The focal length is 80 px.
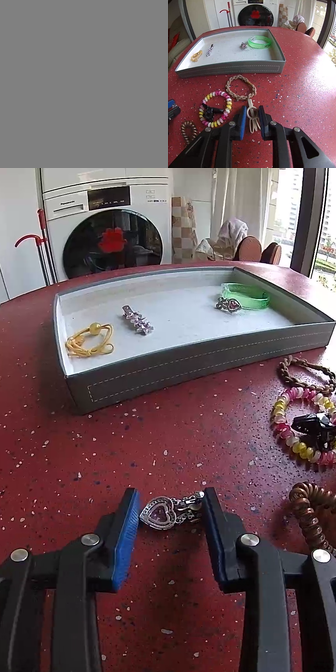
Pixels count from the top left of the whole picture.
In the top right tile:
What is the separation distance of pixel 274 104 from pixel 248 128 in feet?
0.196

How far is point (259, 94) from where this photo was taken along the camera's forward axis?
14.3 cm

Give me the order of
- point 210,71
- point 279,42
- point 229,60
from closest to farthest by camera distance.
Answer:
point 210,71 → point 229,60 → point 279,42

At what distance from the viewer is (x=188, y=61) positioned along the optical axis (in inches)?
7.90

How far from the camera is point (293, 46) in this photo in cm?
24.7

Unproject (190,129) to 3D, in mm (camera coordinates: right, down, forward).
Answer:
(-116, 83, 97)

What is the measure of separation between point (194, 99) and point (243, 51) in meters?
0.178

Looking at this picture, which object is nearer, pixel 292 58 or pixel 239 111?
pixel 239 111

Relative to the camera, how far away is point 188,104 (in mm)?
133

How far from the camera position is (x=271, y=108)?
0.128 meters

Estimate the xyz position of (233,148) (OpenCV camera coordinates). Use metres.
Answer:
(-0.030, 0.100, 0.091)

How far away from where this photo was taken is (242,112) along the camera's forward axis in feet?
0.330

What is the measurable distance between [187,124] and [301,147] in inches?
6.73

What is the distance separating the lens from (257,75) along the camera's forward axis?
0.549ft

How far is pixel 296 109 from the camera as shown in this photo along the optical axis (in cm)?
12.4

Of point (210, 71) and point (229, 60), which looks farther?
point (229, 60)

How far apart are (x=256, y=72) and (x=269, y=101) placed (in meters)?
0.066
